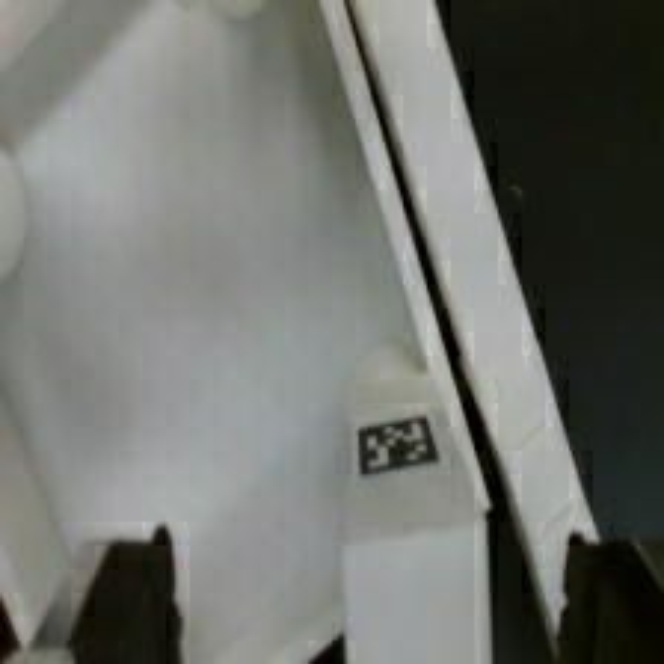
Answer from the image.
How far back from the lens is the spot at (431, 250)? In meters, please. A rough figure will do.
0.15 m.
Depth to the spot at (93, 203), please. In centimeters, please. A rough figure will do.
18 cm.
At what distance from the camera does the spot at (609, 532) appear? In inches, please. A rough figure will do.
7 in.
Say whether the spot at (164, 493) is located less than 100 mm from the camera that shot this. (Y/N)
N.
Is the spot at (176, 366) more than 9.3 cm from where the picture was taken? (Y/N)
Y.
